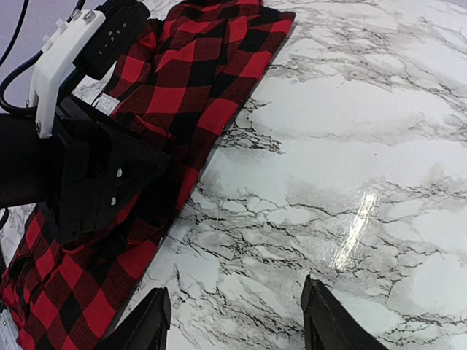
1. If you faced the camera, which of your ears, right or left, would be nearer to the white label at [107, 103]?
Right
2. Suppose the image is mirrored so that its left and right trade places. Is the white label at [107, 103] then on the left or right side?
Right
